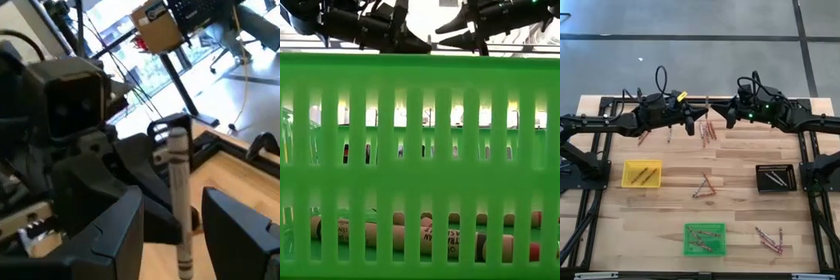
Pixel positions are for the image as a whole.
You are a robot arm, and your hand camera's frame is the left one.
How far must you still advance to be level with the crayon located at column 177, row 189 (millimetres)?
20 millimetres.
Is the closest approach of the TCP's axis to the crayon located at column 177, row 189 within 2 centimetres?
Yep.
